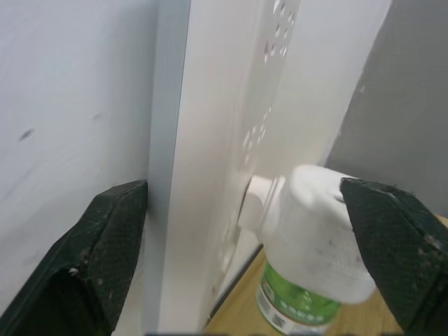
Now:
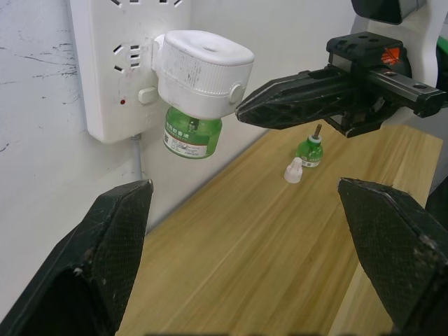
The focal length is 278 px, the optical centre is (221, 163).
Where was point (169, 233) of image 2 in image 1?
out of view
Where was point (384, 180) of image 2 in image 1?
hidden
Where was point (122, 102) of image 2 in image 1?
hidden
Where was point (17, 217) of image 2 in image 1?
out of view
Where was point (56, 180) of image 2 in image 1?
out of view
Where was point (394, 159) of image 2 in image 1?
hidden
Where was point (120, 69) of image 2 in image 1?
hidden
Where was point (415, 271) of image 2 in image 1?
on the gripper
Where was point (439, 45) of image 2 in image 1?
out of view
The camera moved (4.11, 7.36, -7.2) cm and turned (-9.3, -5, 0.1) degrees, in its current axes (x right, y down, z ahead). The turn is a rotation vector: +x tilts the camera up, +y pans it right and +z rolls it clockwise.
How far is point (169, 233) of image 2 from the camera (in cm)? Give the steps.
In image 1: out of view, so can't triangulate
Depth ≈ 36.7 cm
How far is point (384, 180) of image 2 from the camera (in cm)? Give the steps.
In image 1: hidden, so can't triangulate
Depth ≈ 47.5 cm
